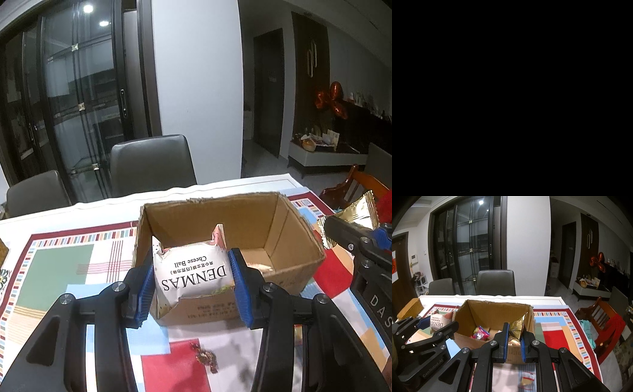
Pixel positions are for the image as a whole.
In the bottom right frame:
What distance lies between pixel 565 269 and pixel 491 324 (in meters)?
3.11

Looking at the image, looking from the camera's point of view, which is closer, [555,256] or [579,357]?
[579,357]

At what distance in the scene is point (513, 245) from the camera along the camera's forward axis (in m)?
1.08

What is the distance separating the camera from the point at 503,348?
0.07 m

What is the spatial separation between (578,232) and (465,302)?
2783 mm

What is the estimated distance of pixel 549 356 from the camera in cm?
5.7

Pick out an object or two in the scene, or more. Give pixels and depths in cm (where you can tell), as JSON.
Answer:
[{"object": "wooden chair", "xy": [603, 316]}, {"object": "pink wrapped snack", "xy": [481, 333], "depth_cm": 31.3}, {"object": "open cardboard box", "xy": [496, 312], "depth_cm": 32.0}, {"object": "gold foil packet", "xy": [518, 326], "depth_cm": 10.1}]

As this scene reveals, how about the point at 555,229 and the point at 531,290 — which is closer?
the point at 531,290

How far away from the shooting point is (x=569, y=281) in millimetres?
2417

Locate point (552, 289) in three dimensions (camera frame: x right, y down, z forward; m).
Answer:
(1.082, -0.293, 2.439)

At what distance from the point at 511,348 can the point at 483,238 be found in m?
1.47

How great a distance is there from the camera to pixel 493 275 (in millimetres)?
859

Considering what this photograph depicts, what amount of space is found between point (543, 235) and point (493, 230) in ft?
2.35

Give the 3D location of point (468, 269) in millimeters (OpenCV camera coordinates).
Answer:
(-783, -531, 1397)

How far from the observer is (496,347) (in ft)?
0.23

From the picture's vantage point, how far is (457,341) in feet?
0.69

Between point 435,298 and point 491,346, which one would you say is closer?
point 491,346

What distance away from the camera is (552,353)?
0.06 m
